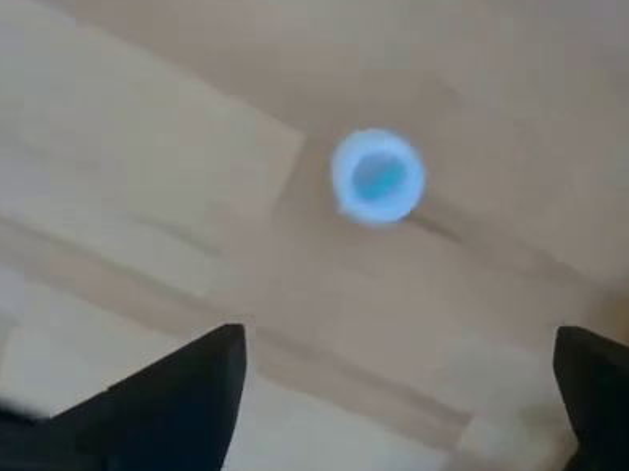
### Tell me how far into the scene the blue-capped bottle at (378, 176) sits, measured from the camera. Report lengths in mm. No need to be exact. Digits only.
182

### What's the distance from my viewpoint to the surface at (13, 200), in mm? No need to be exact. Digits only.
248

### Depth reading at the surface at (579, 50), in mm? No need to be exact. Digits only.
226

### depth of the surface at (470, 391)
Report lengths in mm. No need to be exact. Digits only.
268

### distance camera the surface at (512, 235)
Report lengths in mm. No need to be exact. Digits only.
247

